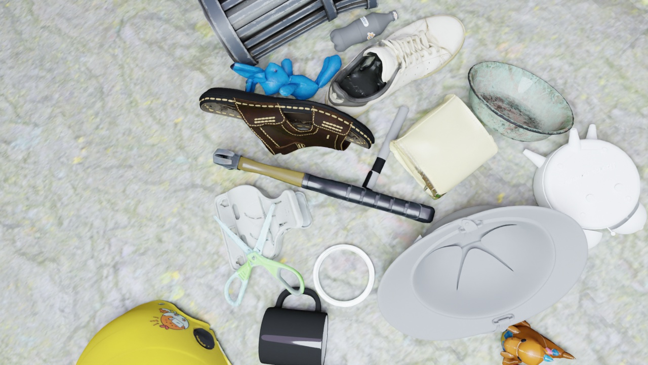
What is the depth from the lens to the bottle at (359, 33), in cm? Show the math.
Edges: (332, 42), (397, 13)
Physical size across the line of sight: about 11.2 cm
Apparent size = sqrt((397 - 332)^2 + (42 - 13)^2) = 71 px
Focal length: about 460 px
Depth = focal length * physical size / apparent size = 460 * 11.2 / 71 = 72.6 cm
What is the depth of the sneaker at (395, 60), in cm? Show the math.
Edges: (326, 102), (463, 24)
Physical size across the line of sight: about 23.4 cm
Apparent size = sqrt((463 - 326)^2 + (102 - 24)^2) = 158 px
Depth = focal length * physical size / apparent size = 460 * 23.4 / 158 = 68.1 cm
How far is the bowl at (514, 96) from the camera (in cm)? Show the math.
Edges: (468, 70), (571, 127)
Physical size across the line of sight: about 16.7 cm
Apparent size = sqrt((571 - 468)^2 + (127 - 70)^2) = 118 px
Depth = focal length * physical size / apparent size = 460 * 16.7 / 118 = 65.1 cm
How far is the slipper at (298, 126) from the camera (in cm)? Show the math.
Edges: (199, 107), (373, 134)
Physical size across the line of sight: about 26.1 cm
Apparent size = sqrt((373 - 199)^2 + (134 - 107)^2) = 176 px
Depth = focal length * physical size / apparent size = 460 * 26.1 / 176 = 68.2 cm
